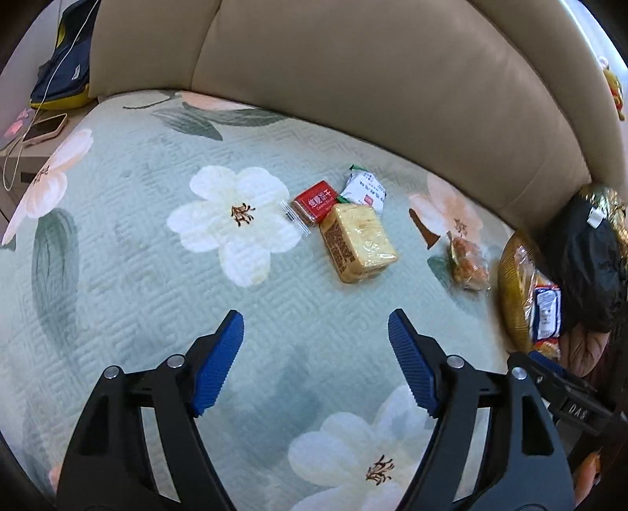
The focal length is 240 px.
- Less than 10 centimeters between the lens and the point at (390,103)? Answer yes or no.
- no
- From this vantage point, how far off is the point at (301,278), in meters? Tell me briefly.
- The estimated depth of the point at (301,278) from the camera is 0.230 meters.
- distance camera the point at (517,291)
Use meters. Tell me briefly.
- From the lens, the point at (517,291) is about 0.271 meters away.
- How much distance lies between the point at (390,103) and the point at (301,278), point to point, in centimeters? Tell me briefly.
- The distance from the point at (390,103) to the point at (301,278) is 27.9 centimeters.
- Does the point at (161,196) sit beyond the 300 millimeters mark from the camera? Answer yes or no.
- no
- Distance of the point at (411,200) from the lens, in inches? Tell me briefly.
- The point at (411,200) sits 14.0 inches from the camera.
